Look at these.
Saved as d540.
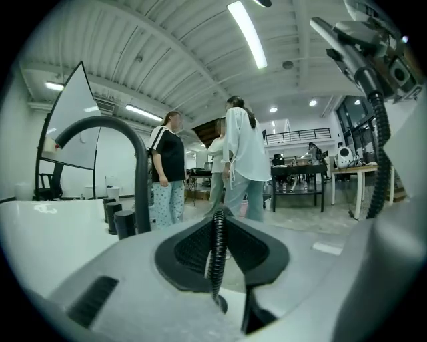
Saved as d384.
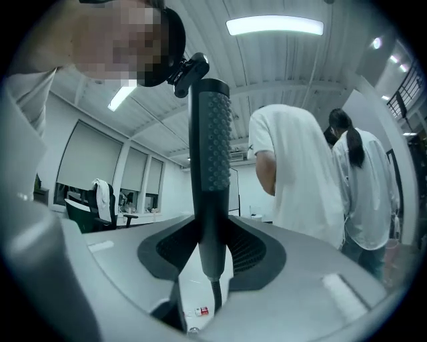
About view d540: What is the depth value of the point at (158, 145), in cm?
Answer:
The image puts the point at (158, 145) at a depth of 86 cm.
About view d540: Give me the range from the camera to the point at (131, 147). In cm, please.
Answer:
Seen from the camera, the point at (131, 147) lies at a depth of 291 cm.
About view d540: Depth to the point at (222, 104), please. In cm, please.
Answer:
The z-distance from the camera to the point at (222, 104) is 274 cm.
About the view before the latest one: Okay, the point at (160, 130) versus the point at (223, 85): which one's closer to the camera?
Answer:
For the point at (160, 130) versus the point at (223, 85), closer to the camera is the point at (160, 130).
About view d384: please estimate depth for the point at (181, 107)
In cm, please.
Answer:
The point at (181, 107) is at a depth of 190 cm.
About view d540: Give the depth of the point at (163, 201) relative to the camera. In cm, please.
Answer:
The distance between the lens and the point at (163, 201) is 92 cm.
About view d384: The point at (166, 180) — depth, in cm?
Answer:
The point at (166, 180) is at a depth of 409 cm.
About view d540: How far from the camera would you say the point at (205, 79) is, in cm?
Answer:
The camera is separated from the point at (205, 79) by 182 cm.
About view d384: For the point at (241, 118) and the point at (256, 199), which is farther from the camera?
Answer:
Between the point at (241, 118) and the point at (256, 199), the object deeper in the scene is the point at (256, 199).
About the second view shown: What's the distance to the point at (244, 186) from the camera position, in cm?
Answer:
In camera coordinates, the point at (244, 186) has a depth of 405 cm.
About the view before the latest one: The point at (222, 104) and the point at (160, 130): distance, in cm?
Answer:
Taking depth into account, the point at (222, 104) and the point at (160, 130) are 252 cm apart.
